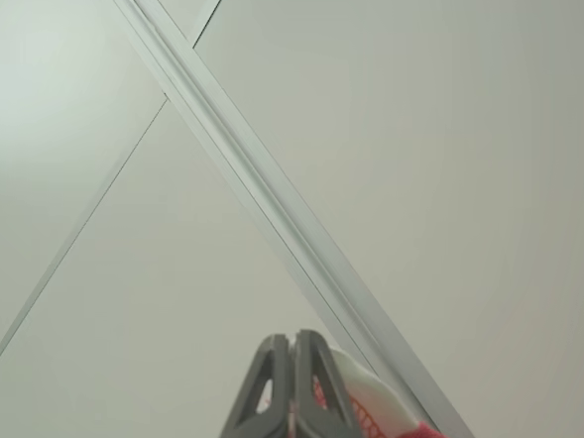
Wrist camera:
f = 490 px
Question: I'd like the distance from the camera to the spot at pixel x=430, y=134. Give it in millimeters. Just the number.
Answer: 521

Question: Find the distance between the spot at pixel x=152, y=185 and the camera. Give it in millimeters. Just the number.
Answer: 743

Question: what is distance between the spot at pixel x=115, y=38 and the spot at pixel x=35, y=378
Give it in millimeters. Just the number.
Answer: 633

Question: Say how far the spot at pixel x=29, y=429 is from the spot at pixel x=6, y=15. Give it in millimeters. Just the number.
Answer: 768

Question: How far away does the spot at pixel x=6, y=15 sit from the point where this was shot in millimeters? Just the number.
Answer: 892

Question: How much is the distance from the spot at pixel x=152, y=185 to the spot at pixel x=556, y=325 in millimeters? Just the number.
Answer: 565

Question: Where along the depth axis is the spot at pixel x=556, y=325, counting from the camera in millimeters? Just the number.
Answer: 436

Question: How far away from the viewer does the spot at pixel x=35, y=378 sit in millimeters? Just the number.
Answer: 898

